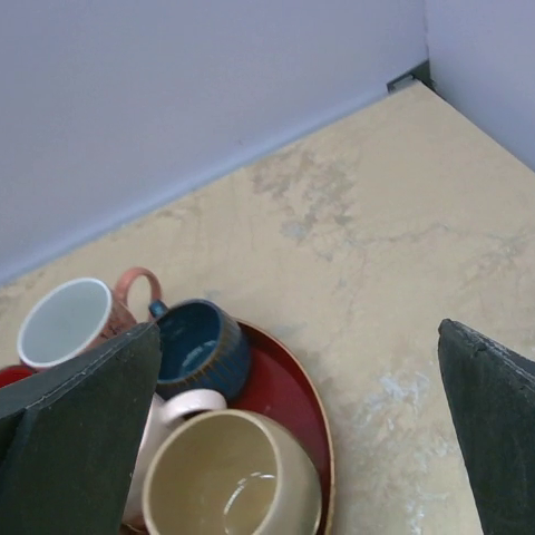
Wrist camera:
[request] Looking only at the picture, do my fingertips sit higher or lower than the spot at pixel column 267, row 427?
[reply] Higher.
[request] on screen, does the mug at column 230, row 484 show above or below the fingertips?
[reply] Below.
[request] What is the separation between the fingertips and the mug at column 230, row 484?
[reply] Approx. 8.9 inches.
